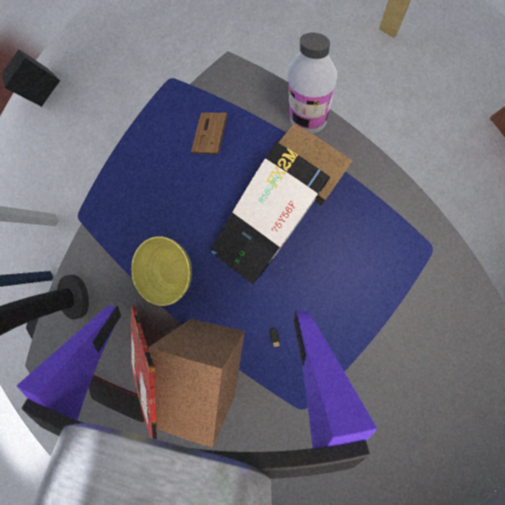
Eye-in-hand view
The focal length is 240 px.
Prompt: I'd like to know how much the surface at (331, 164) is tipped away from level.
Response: 0°

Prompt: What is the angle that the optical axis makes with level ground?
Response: 81°

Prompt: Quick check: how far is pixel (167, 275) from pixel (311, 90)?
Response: 32.1 centimeters

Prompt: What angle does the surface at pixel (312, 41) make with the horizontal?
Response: 0°

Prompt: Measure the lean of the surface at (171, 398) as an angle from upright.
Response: 90°

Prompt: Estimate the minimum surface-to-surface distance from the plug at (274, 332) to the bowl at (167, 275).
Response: 12.8 centimeters

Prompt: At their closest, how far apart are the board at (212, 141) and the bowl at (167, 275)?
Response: 13.9 centimeters

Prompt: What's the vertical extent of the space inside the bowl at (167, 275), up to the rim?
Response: 4.1 centimeters

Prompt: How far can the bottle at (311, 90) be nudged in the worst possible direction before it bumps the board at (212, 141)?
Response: 9.8 centimeters

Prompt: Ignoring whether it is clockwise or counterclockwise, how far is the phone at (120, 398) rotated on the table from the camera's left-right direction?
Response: 5°

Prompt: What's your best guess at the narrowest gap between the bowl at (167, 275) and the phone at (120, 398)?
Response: 22.0 centimeters

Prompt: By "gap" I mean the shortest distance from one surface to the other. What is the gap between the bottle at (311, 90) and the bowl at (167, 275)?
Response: 23.7 centimeters

